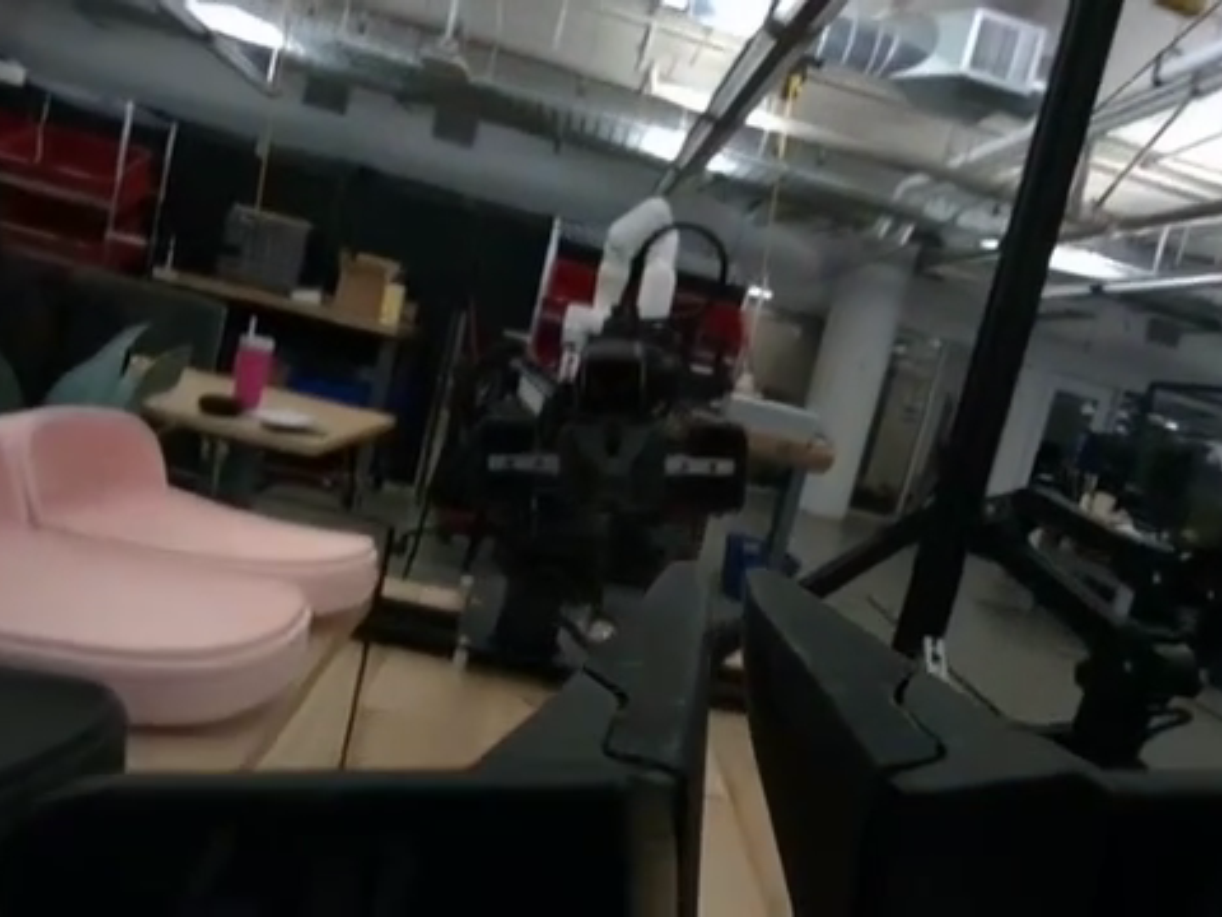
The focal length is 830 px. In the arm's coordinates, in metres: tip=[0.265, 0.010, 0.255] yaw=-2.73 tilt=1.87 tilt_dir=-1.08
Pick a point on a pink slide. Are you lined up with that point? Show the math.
Pink slide: pixel (87, 454)
Spot straight below the gripper: below the image
Gap right in the image ≈ -0.262 m
Gap up in the image ≈ 0.260 m
Image right, in the arm's axes = (cos(yaw), sin(yaw)) = (cos(-2.73), sin(-2.73)) = (-0.916, -0.400)
Image up, in the arm's axes = (-sin(yaw), cos(yaw)) = (0.400, -0.916)
Move = gap right * image right + gap up * image up = -0.262 * (-0.916, -0.400) + 0.260 * (0.400, -0.916) = (0.344, -0.133) m
New position = tip + move = (0.265, 0.010) + (0.344, -0.133) = (0.609, -0.123) m
Distance to move = sqrt(0.344^2 + (-0.133)^2) = 0.369 m
Lined up (within 0.02 m)? 0.369 >= 0.02, so no
